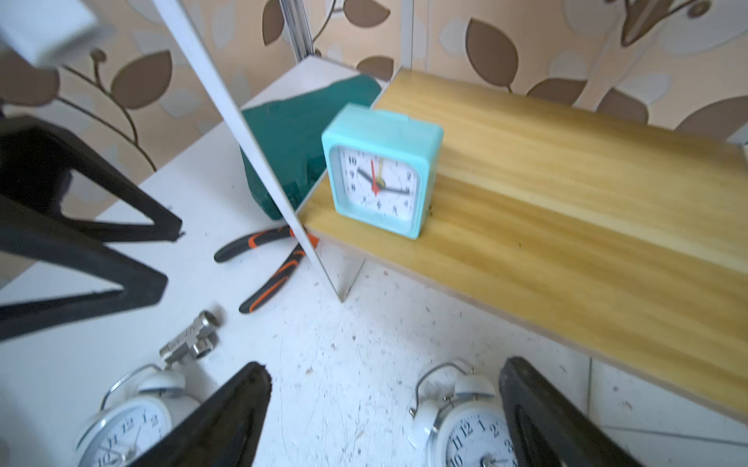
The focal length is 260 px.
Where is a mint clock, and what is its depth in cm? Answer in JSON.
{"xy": [380, 146], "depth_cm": 12.9}
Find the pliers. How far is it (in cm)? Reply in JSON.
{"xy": [253, 240], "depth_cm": 34.4}
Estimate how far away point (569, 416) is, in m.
0.066
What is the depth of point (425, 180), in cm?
13.1
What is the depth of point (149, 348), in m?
0.294
